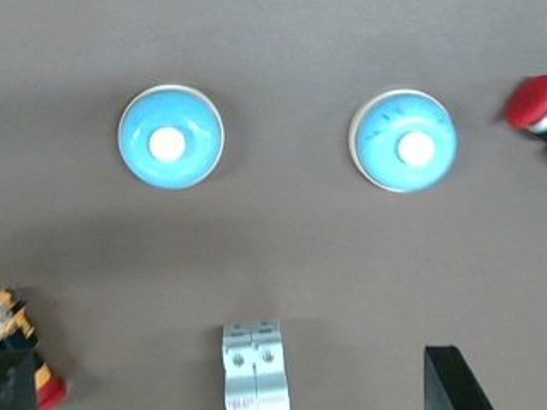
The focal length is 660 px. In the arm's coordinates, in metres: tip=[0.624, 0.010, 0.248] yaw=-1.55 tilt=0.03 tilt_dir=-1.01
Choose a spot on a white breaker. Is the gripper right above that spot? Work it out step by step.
White breaker: at (258, 393)
Going straight down, the gripper lands at: (240, 176)
Gap right in the picture: about 0.010 m
Gap up in the picture: about -0.113 m
Picture right, in the arm's axes = (cos(yaw), sin(yaw)) = (cos(-1.55), sin(-1.55)) = (0.021, -1.000)
Picture up, in the arm's axes = (-sin(yaw), cos(yaw)) = (1.000, 0.021)
Move = gap right * picture right + gap up * picture up = 0.010 * (0.021, -1.000) + (-0.113) * (1.000, 0.021) = (-0.113, -0.012) m
Goal = tip + move = (0.624, 0.010) + (-0.113, -0.012) = (0.511, -0.002) m
Length of the move = sqrt((-0.113)^2 + (-0.012)^2) = 0.114 m
Lined up (within 0.02 m)? 0.114 >= 0.02, so no
